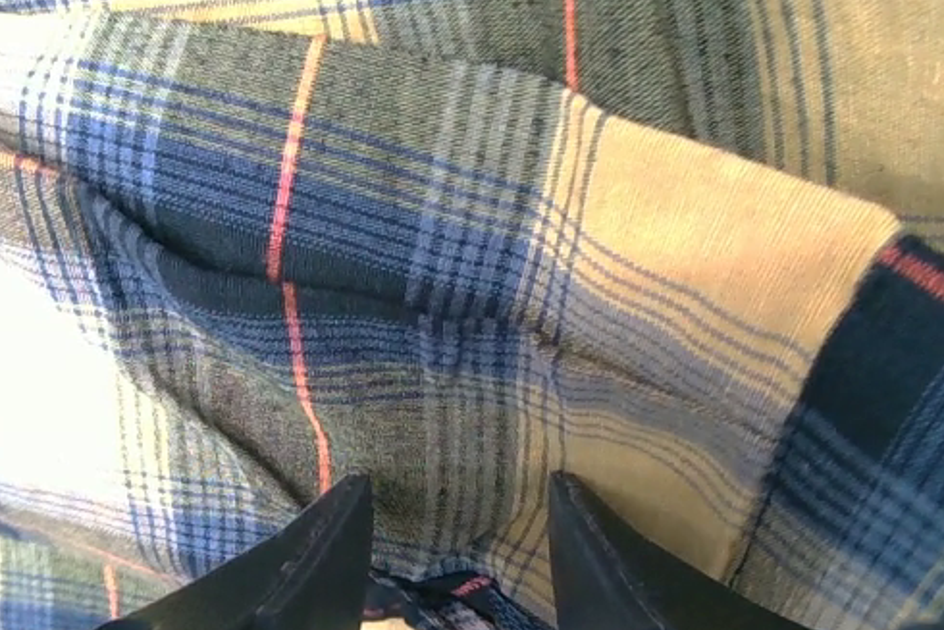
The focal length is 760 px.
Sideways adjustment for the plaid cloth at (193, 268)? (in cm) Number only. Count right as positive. -4.6
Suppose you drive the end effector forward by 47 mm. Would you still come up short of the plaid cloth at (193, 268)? No
